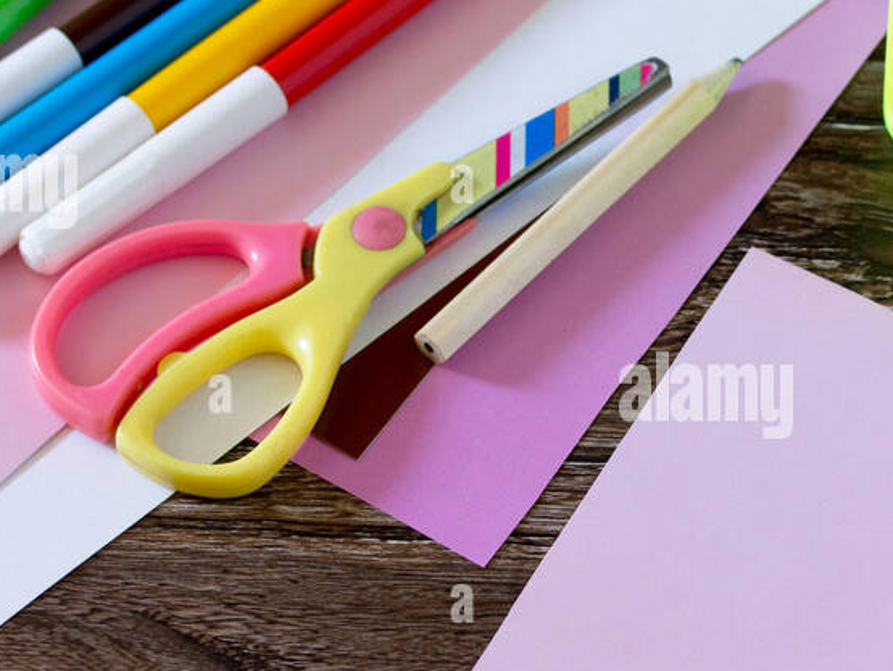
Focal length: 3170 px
Input: The red marker at 323,47 from the scissors at 294,292, distance in centimetres?
Output: About 5.3 centimeters.
Input: Need to know how long the scissors at 294,292 is before moving on. Measure in centimetres.
Output: About 11.9 centimeters.
Input: So how far away from us is the red marker at 323,47 in this picture in centimetres?
Output: About 57.6 centimeters.
